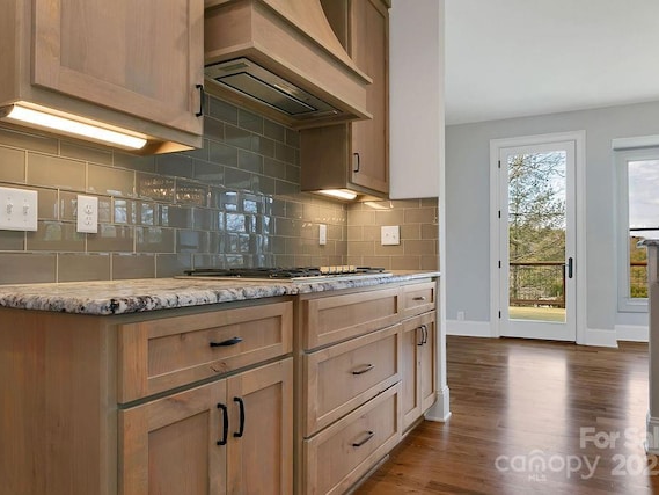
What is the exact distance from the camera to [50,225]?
56.7 inches

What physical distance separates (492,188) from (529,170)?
1.49 ft

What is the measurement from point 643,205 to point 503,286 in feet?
6.34

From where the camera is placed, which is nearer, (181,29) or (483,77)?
(181,29)

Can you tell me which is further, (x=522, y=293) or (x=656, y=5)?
(x=522, y=293)

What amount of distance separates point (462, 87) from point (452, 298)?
8.24 feet

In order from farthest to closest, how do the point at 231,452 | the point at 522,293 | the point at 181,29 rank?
the point at 522,293 > the point at 181,29 > the point at 231,452

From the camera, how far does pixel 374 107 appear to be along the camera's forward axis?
2.86m

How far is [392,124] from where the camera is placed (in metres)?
3.05

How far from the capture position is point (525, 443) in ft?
8.34

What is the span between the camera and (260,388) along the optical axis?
136cm

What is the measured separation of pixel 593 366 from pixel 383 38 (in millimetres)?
3353

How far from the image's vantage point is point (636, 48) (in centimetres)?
394

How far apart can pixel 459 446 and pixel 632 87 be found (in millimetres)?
4217

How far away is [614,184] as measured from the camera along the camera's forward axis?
18.5ft

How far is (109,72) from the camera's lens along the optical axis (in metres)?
1.28

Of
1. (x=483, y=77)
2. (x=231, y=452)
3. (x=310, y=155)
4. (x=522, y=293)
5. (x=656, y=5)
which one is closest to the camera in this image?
(x=231, y=452)

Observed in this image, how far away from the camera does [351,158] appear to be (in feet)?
8.48

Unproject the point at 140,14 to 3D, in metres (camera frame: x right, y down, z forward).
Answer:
(-0.54, -0.66, 1.38)

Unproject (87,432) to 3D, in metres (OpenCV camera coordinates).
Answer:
(-0.48, 0.37, 0.96)

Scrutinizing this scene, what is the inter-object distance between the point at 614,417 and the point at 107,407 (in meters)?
3.03

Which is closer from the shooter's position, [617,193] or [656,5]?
[656,5]

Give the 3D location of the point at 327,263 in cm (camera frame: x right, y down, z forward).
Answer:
(-1, 10, 290)
